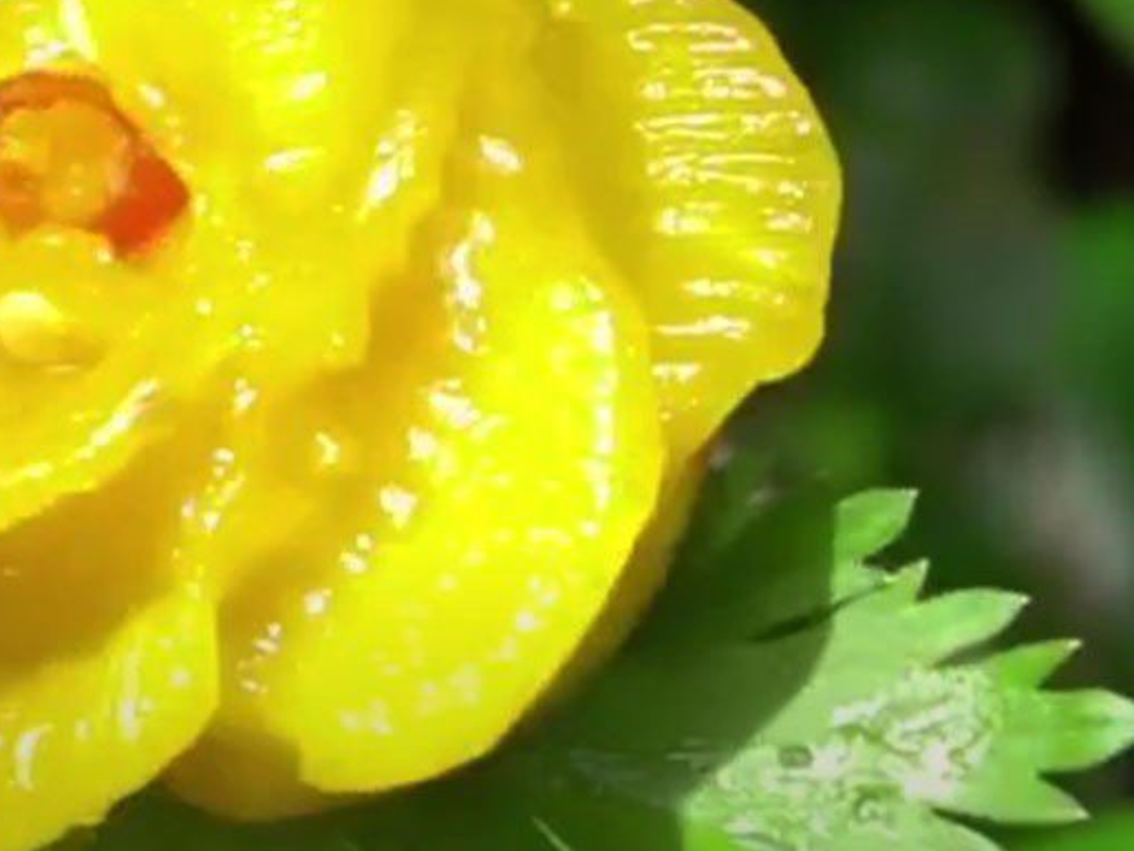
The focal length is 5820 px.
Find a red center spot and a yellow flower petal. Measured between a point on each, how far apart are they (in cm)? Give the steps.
Red center spot: pixel (69, 162), depth ≈ 25.0 cm
Yellow flower petal: pixel (444, 514), depth ≈ 25.4 cm
Offset across the image ≈ 2.2 cm
Depth offset = 25.4 - 25.0 = 0.4 cm
Total distance = √(offset across the image² + depth offset²) = √(2.2² + 0.4²) = 2.2 cm
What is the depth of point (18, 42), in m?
0.254
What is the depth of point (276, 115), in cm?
25.2
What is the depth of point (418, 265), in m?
0.253
